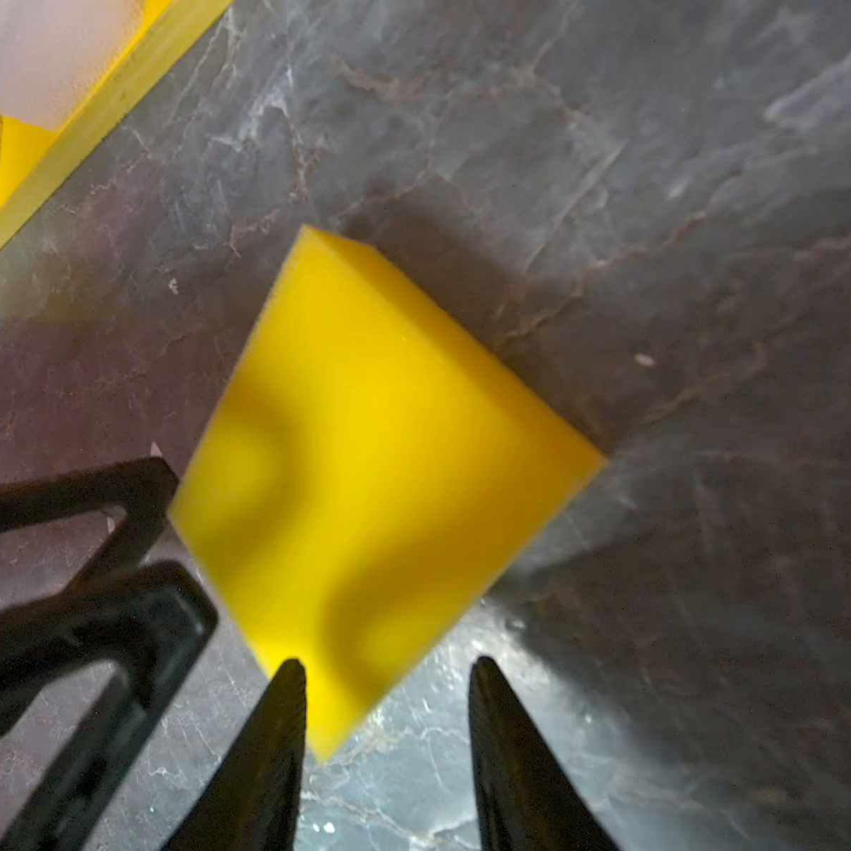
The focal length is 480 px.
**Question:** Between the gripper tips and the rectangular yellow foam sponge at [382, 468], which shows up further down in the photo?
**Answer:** The gripper tips

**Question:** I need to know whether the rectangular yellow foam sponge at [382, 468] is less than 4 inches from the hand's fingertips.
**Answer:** Yes

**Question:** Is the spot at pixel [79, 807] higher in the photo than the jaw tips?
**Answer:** No

